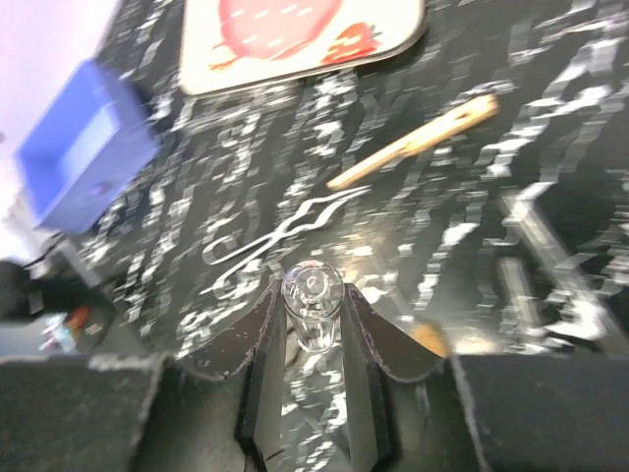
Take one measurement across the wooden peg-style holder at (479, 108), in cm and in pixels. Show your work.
Physical size ≈ 19.3 cm
Opposite edges: (327, 186), (496, 100)
Apparent size = √((496 - 327)² + (186 - 100)²) = 190 px
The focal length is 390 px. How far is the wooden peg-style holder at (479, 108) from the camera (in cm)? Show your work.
Distance = focal length × physical size / apparent size = 390 × 19.3 / 190 = 39.6 cm
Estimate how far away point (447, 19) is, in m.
0.402
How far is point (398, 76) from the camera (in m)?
0.420
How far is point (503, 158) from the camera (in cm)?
36.2
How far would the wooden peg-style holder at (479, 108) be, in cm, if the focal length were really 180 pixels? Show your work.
Distance = focal length × physical size / apparent size = 180 × 19.3 / 190 = 18.3 cm
